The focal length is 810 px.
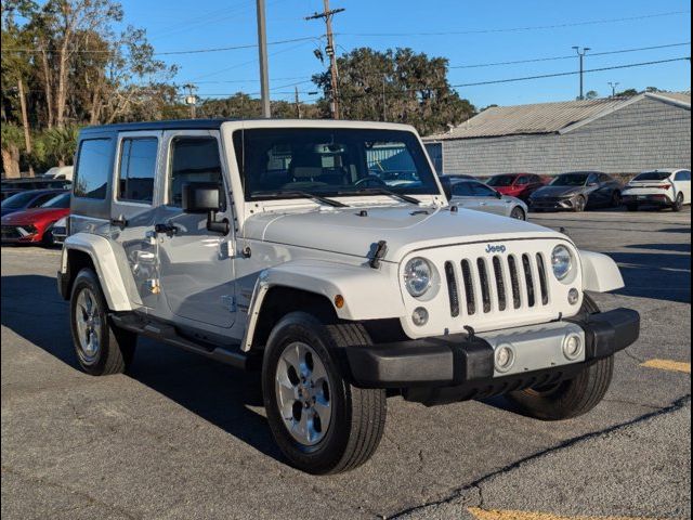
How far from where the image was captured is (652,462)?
4.45 metres

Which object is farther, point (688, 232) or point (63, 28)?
point (688, 232)

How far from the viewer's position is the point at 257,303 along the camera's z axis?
459cm

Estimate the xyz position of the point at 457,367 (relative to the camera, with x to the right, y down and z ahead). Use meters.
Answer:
(0.53, 0.51, 3.88)

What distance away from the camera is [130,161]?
20.8 ft

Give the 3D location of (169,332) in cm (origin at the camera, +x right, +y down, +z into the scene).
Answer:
(-122, 50, 562)

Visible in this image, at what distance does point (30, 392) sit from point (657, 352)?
5.10 m

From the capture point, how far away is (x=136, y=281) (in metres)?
6.14

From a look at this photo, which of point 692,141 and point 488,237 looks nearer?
point 692,141

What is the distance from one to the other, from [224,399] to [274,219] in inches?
63.0

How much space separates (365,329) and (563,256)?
1304 mm

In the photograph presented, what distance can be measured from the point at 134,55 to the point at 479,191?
2813cm

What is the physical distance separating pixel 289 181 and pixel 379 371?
6.38 ft

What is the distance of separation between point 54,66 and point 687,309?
8.14 metres

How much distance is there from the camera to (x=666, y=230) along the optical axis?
804 inches

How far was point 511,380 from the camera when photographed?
4.12 metres

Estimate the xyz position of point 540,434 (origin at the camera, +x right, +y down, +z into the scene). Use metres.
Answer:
(1.19, 1.07, 4.96)

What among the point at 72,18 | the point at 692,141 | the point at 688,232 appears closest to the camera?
the point at 72,18

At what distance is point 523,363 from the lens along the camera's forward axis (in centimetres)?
411

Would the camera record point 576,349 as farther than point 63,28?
Yes

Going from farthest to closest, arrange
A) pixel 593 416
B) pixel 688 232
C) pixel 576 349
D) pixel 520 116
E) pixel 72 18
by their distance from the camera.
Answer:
pixel 520 116 → pixel 688 232 → pixel 593 416 → pixel 576 349 → pixel 72 18

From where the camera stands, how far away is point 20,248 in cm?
2003

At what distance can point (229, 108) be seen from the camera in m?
73.4
